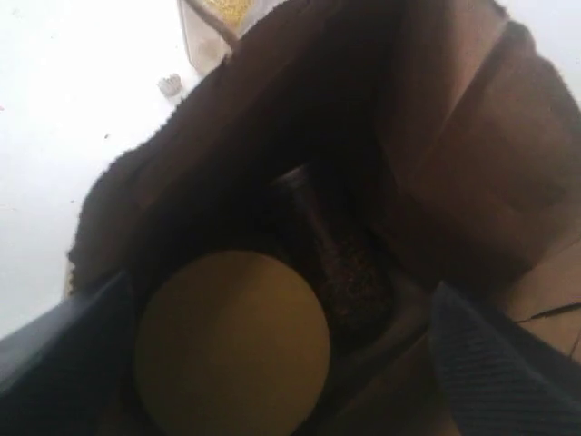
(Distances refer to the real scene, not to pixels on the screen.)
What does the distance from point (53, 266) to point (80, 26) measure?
8.28 inches

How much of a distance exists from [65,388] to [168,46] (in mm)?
377

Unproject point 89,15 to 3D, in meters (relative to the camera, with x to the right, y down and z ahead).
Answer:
(-0.177, -0.165, 0.403)

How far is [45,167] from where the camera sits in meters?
0.37

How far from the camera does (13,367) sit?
0.252ft

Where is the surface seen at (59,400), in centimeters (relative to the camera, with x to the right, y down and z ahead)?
(-3.7, 3.2, 7.3)

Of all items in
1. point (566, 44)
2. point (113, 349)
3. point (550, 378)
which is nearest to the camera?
point (550, 378)

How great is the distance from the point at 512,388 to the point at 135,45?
1.325 ft

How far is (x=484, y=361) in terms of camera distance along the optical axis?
94 millimetres

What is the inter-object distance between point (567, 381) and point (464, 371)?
0.04 metres

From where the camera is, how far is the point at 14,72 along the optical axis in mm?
384

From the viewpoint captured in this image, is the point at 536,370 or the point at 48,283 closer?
the point at 536,370

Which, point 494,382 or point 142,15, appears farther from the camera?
point 142,15

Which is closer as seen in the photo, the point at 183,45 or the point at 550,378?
the point at 550,378

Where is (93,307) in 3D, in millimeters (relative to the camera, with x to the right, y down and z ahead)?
(-42, 23, 97)

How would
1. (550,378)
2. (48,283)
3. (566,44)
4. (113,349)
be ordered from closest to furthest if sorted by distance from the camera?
(550,378) → (113,349) → (48,283) → (566,44)

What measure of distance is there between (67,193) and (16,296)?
0.09 meters

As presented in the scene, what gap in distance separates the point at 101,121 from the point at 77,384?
0.34 meters

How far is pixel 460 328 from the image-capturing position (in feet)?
0.34

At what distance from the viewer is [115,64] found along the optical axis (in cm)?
39.7

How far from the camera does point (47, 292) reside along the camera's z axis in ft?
1.16

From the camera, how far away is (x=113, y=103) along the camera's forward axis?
389 mm

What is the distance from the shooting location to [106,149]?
380mm
